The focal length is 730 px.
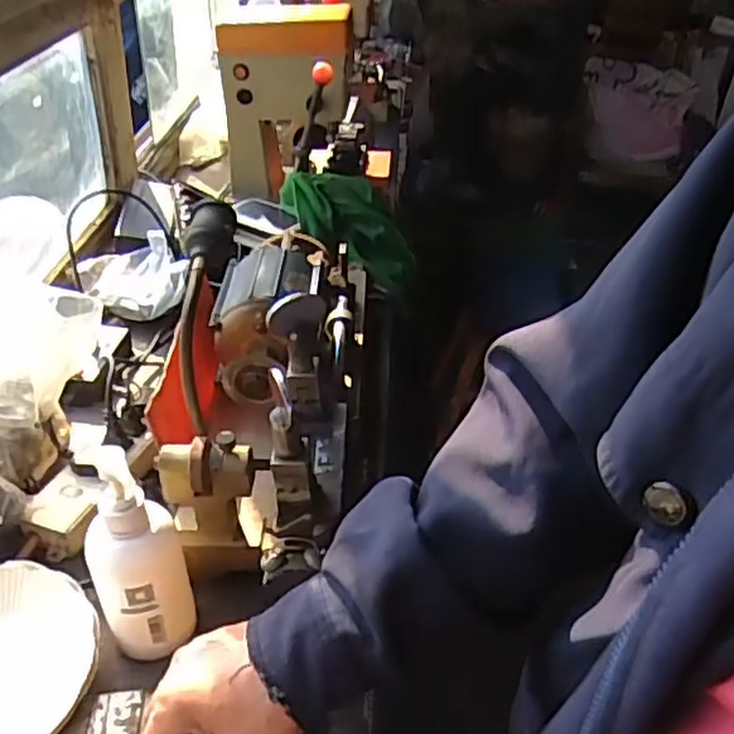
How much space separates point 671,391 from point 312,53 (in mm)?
731

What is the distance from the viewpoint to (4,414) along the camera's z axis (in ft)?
2.064

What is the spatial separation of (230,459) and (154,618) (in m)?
0.123

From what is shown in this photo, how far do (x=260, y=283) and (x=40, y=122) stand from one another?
0.329 m

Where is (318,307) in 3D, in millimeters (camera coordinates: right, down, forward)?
(-38, -47, 570)

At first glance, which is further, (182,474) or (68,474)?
(68,474)

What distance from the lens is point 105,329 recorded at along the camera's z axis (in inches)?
31.90

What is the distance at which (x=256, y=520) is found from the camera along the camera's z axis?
59.0cm

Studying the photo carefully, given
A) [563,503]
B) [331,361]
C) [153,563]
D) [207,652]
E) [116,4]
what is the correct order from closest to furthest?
[563,503]
[207,652]
[153,563]
[331,361]
[116,4]

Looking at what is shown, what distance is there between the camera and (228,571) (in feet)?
1.891

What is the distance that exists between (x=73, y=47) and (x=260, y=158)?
305 mm

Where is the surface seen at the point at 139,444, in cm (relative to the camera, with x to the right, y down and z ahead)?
(-21.0, 7.2, 67.6)

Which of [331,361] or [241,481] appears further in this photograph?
[331,361]

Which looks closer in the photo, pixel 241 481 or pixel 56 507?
pixel 241 481

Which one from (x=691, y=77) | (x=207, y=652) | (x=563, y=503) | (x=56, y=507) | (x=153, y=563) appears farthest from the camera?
(x=691, y=77)

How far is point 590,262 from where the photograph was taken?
1.632 meters

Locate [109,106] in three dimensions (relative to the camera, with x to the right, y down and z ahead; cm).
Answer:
(-31.4, -31.7, 89.0)

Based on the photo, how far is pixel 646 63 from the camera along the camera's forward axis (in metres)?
1.801

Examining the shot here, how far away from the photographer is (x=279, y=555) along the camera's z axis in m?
0.540

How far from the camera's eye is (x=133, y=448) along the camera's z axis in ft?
2.210

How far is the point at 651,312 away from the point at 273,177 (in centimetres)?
85.2

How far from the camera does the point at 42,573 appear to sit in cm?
54.5

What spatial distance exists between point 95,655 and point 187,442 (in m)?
0.159
